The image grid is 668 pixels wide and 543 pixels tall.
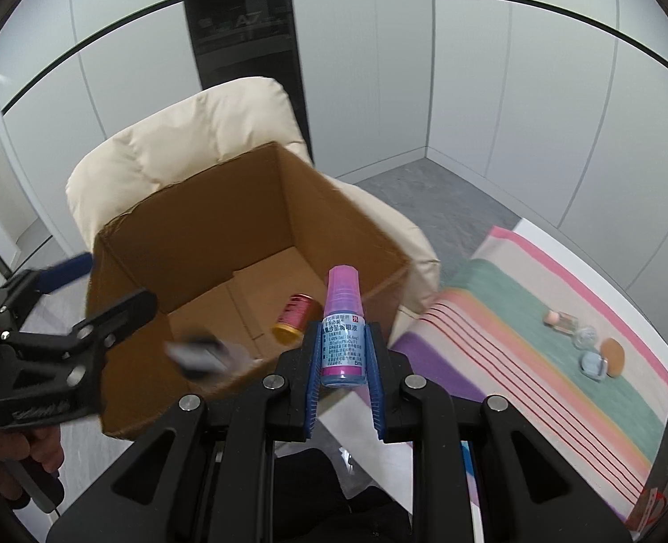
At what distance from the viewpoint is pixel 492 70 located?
80.9 cm

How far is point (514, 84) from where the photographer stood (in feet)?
2.50

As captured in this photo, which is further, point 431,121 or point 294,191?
point 431,121

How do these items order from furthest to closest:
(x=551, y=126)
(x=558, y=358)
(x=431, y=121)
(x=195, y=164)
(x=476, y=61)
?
(x=431, y=121), (x=476, y=61), (x=551, y=126), (x=195, y=164), (x=558, y=358)

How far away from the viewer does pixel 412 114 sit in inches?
48.91

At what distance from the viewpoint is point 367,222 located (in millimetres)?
250

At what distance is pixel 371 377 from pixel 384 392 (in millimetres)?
16

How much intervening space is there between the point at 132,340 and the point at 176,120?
419 millimetres

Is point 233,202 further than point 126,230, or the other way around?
point 233,202

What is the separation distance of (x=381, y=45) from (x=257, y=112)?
86.2 centimetres

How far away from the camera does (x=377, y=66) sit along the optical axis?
37.51 inches

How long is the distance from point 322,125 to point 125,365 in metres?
1.11

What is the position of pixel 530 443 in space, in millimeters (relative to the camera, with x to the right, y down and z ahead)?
(49, 44, 45)

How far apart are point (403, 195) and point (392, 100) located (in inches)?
19.18

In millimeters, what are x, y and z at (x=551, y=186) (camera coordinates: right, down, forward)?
(959, -361, 880)

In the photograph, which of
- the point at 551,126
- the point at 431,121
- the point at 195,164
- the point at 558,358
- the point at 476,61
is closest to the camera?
the point at 558,358

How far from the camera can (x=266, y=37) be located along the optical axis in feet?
2.23

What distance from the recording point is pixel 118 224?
0.28 meters

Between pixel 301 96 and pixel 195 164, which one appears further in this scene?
pixel 301 96

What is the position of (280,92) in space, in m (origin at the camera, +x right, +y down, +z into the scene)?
(-0.113, -0.372, 0.475)

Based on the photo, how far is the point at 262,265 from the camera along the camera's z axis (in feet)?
1.60

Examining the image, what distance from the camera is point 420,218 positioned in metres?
1.17

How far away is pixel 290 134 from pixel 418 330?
440mm
